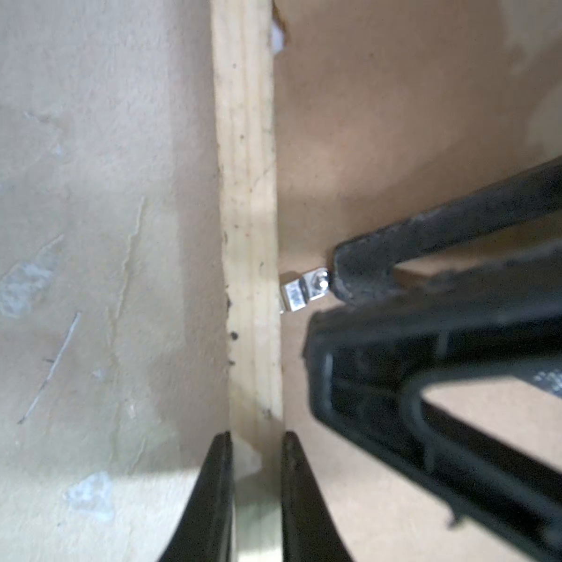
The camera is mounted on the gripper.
Question: How far forward of the tool tip is the small metal clip at pixel <309, 287>, along the tool axis? Answer in centimetres. Digits only.
Answer: 2.7

Question: The small metal clip at pixel <309, 287> — left of the gripper or not?
Answer: No.

Question: Say whether I should move up or down, in my camera's view, to point at the small metal clip at pixel <309, 287>.
Answer: up

